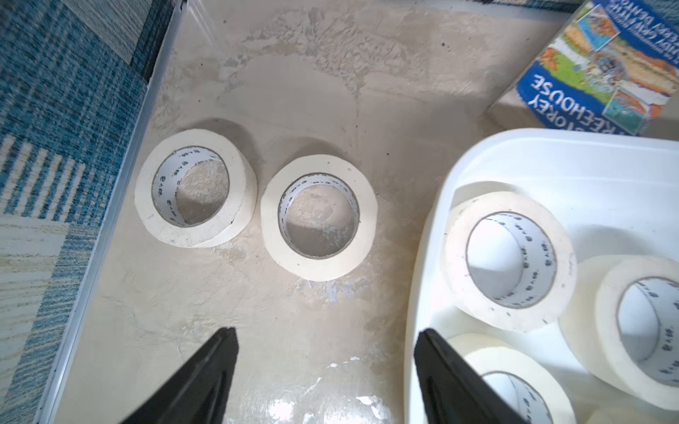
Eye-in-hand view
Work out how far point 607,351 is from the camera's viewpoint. Approximately 7.7 in.
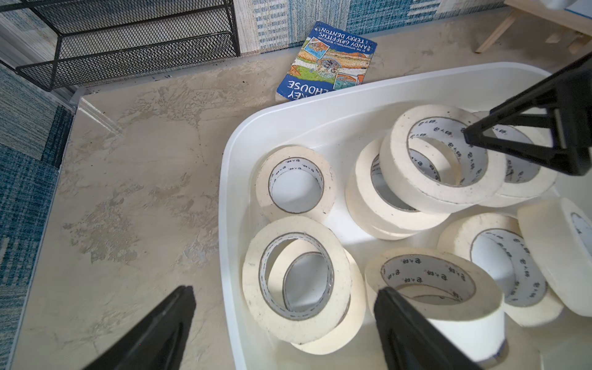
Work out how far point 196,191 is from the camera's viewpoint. Approximately 13.4 in.
